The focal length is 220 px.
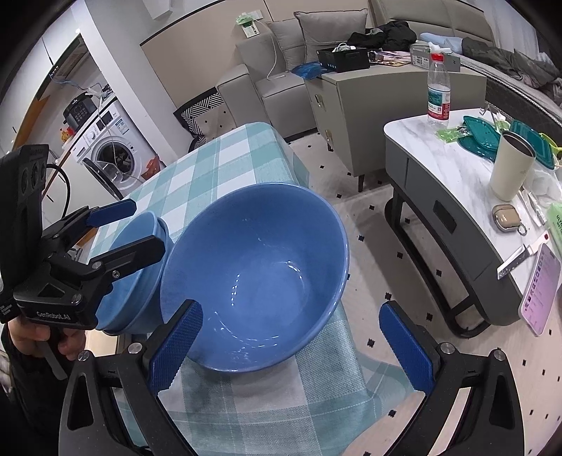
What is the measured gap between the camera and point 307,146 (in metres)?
1.134

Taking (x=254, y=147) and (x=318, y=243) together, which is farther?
(x=254, y=147)

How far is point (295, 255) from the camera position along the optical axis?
21.0 centimetres

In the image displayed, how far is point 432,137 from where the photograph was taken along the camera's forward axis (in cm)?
41.9

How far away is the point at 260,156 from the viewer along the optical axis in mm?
394

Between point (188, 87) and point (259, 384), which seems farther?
point (188, 87)

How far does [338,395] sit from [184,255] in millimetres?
198

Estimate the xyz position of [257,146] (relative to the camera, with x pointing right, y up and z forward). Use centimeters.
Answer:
(-7.2, 20.6, 42.3)

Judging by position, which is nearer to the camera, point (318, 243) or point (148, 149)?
point (318, 243)

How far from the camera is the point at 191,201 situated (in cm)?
38.7

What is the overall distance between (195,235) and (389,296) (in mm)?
577

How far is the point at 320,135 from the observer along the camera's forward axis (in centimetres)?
116.1

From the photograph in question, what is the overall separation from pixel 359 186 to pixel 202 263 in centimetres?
76.7

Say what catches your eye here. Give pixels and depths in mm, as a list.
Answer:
- darker bowl [256, 277]: 218 mm

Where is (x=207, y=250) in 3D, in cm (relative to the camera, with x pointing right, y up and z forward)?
(-8.7, -0.7, 21.2)

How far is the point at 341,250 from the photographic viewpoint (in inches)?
5.60

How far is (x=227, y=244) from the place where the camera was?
22.2 centimetres

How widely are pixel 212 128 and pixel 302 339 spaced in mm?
2024
